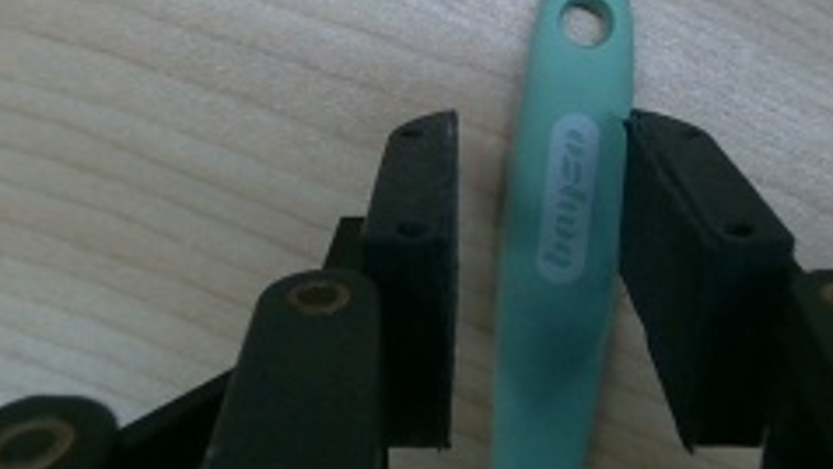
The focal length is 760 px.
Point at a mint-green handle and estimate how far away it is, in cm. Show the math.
Location: (565, 194)
Edge pixels: (501, 251), (613, 262)
Span in the image = sqrt((613 - 501)**2 + (262 - 251)**2) = 113 px
Real span ~ 1.4 cm
Depth = focal length * real span / span in the image = 760 * 1.4 / 113 = 9.4 cm
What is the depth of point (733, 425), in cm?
7.6
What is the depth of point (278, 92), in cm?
12.0
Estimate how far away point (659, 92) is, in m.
0.120
